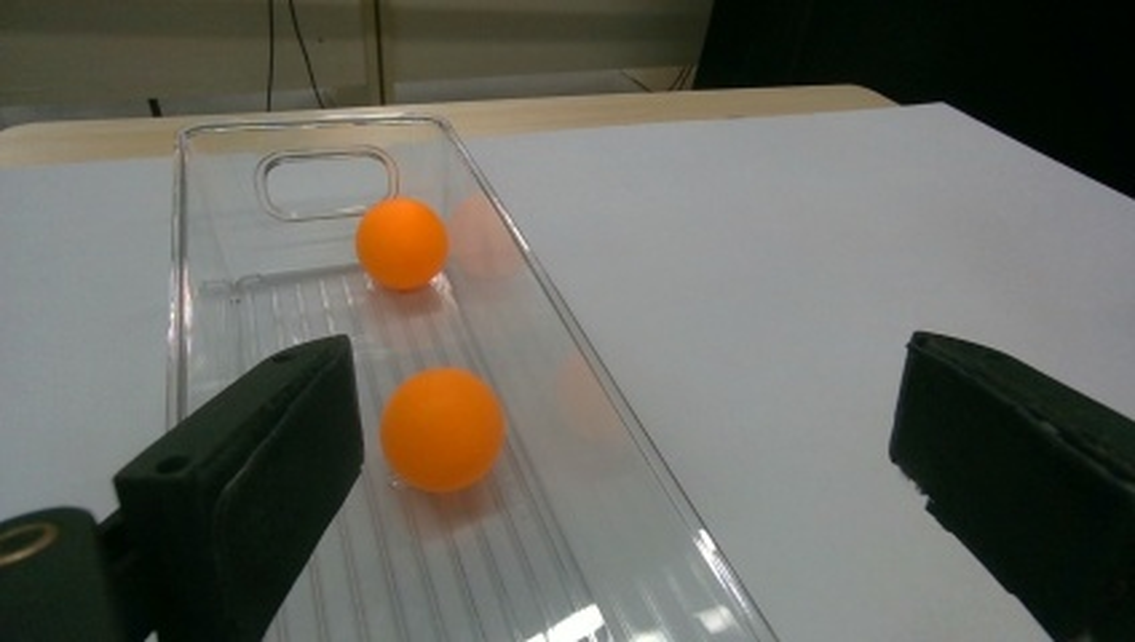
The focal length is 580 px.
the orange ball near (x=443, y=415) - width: 3.9 centimetres.
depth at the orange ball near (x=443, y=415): 18.0 centimetres.
